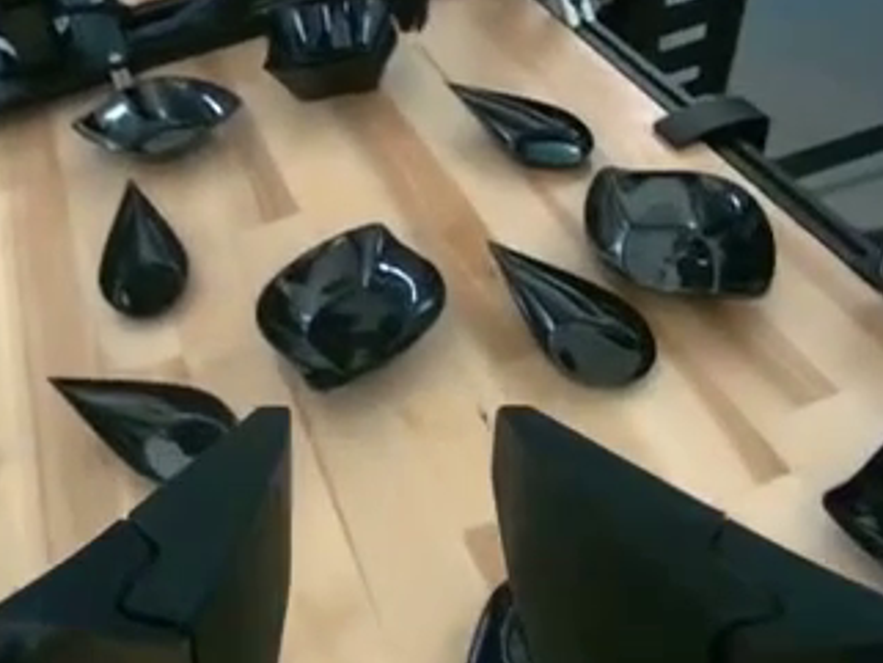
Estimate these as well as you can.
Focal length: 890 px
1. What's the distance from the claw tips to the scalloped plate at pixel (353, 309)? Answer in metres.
0.310 m.
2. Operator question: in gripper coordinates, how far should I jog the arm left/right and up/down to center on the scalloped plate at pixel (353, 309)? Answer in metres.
0.006 m to the right / 0.093 m down.
